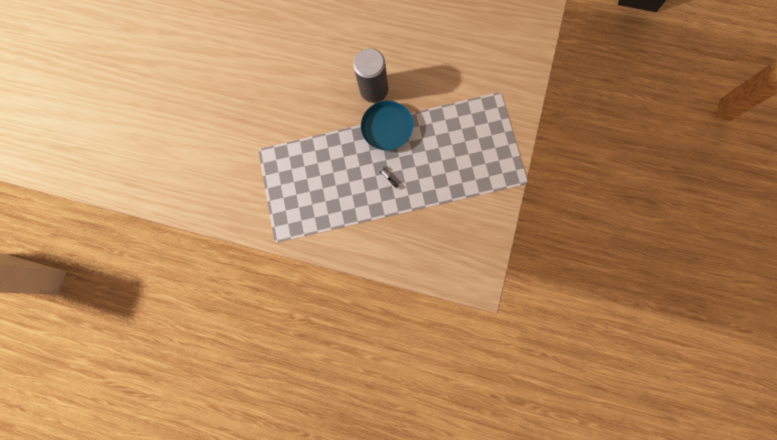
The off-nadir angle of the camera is 11 degrees.
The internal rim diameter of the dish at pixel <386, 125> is 11.4 cm.
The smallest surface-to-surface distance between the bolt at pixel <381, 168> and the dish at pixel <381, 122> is 3.3 cm.
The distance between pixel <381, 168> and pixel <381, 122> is 11.2 cm.
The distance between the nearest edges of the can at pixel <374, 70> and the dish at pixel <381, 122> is 0.9 cm.
